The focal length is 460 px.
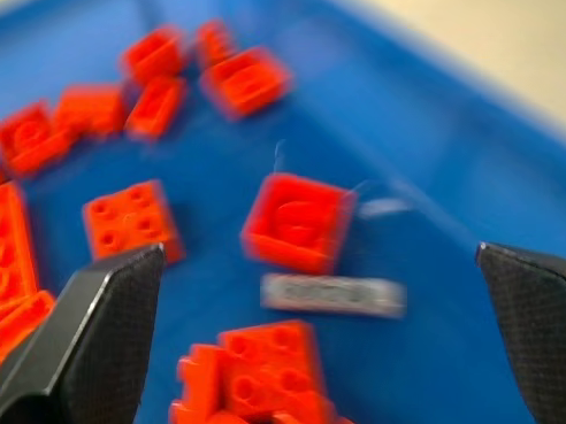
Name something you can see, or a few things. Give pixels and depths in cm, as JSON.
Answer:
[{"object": "battery", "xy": [333, 293], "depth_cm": 16.5}, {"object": "orange square brick", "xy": [296, 221], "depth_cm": 18.1}]

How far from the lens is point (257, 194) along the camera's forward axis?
0.652 feet

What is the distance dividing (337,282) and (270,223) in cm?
3.5

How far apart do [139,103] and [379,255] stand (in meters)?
0.136

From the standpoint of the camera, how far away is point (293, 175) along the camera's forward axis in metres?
0.204

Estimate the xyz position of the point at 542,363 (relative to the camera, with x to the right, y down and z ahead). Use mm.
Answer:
(44, 26, 79)

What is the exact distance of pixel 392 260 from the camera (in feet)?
0.585

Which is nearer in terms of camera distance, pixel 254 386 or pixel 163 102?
pixel 254 386

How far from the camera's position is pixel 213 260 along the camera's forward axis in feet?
0.600

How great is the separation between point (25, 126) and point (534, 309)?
21.9 cm

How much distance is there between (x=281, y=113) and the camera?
0.223 m

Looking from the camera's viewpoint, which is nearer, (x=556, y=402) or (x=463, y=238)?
(x=556, y=402)

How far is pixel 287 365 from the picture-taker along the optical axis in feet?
0.476

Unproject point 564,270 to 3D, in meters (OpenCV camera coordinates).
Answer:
(0.047, 0.010, 0.077)

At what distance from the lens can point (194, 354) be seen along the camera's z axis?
146 mm

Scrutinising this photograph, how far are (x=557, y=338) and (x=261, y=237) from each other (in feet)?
0.362

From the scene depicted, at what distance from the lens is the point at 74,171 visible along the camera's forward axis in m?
0.209

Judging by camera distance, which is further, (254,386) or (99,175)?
(99,175)
